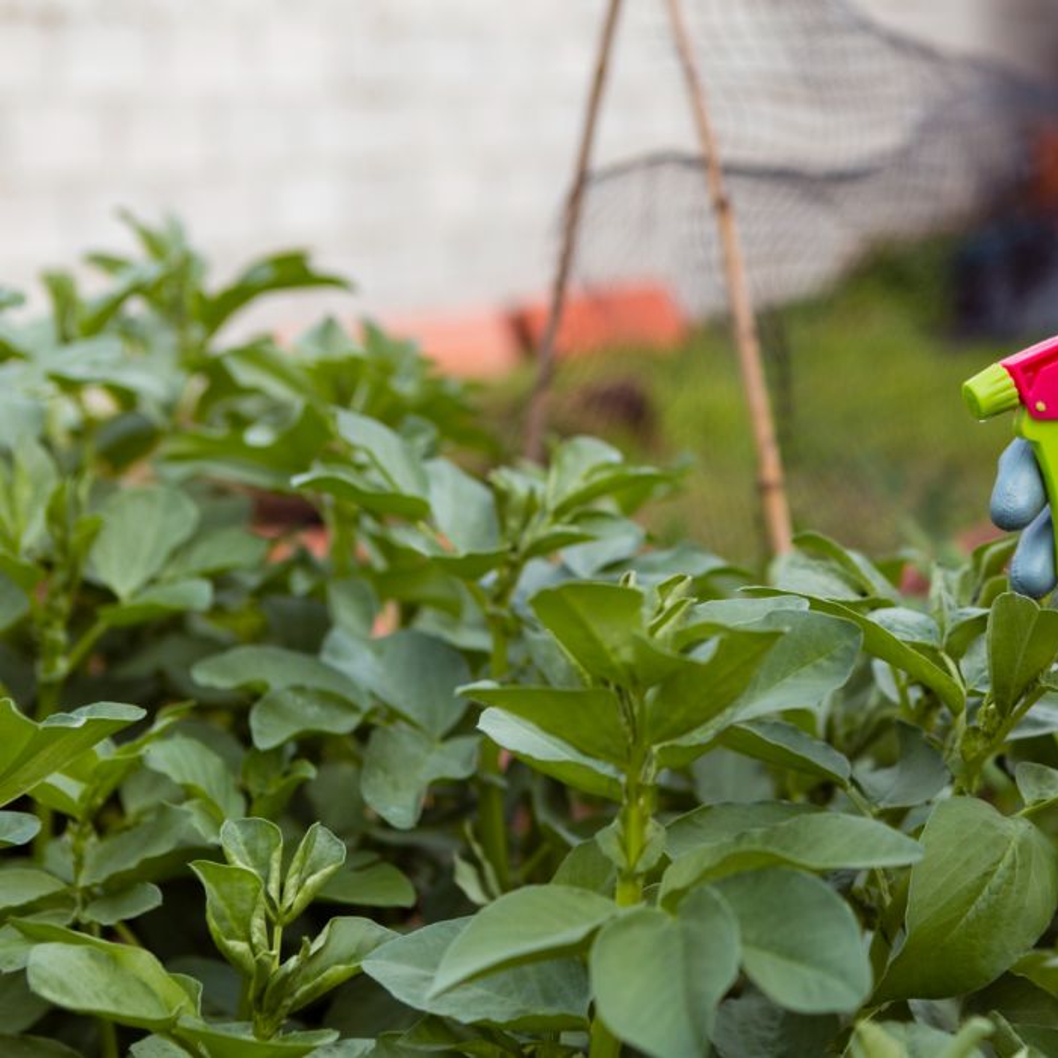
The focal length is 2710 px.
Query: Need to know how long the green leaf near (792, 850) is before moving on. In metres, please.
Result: 0.081
